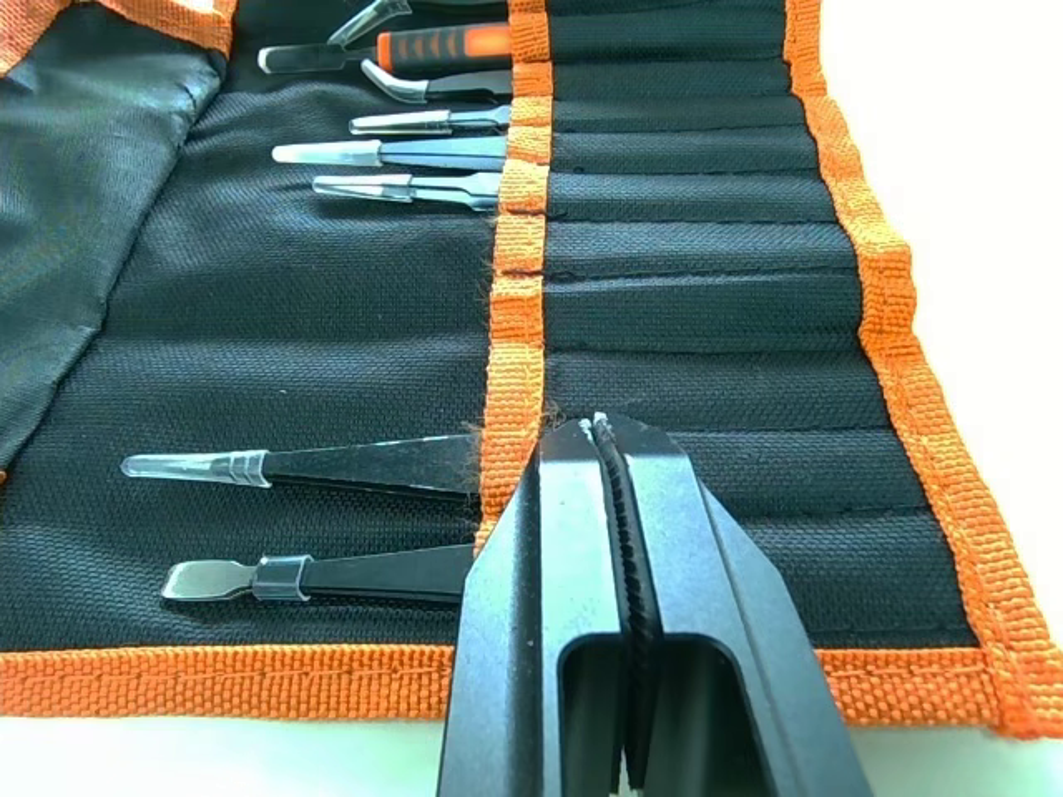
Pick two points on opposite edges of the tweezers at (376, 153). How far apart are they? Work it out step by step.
True size: about 5.5 cm
Opposite edges: (273, 153), (505, 153)
Size in the image = 505 - 273 = 232 px
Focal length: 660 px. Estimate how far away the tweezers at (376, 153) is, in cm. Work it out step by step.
Distance from the camera = focal length * true size / size in the image = 660 * 5.5 / 232 = 15.6 cm
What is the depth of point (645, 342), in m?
0.12
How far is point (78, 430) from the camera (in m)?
0.11
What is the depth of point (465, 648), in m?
0.06
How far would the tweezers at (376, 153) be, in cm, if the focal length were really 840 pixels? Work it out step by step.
Distance from the camera = focal length * true size / size in the image = 840 * 5.5 / 232 = 19.9 cm
